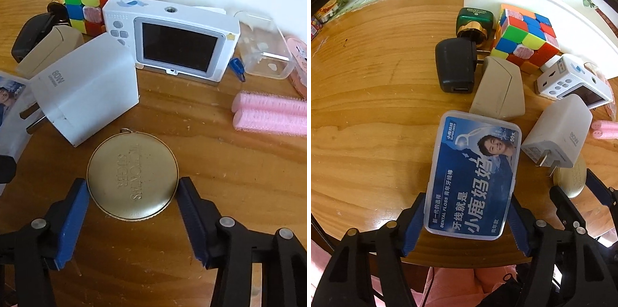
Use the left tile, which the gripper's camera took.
(1) What width must the gripper clear to close on the round gold tin at (133, 176) (centimeters)? Answer in JSON.
Solution: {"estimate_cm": 5.1}
